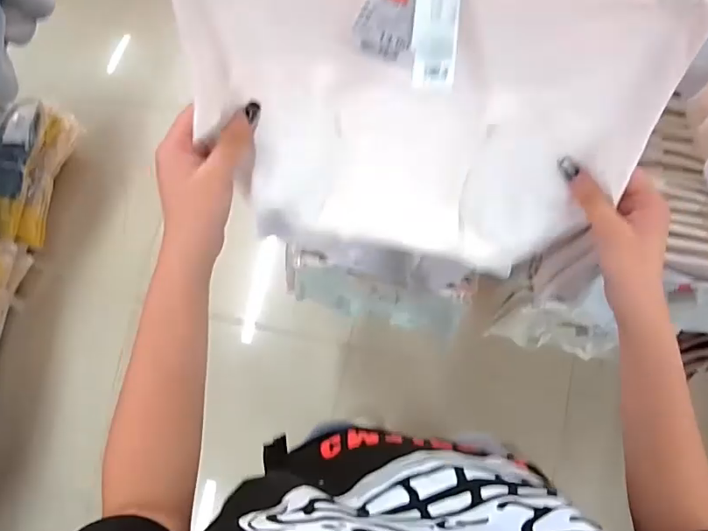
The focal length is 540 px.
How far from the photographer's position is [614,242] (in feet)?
1.115

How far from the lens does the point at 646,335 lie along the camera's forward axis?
0.333 m

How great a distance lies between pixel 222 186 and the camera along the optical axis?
0.358 meters

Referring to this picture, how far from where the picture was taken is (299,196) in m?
0.385

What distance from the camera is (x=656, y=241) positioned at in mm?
329

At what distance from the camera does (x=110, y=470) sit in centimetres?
33.5
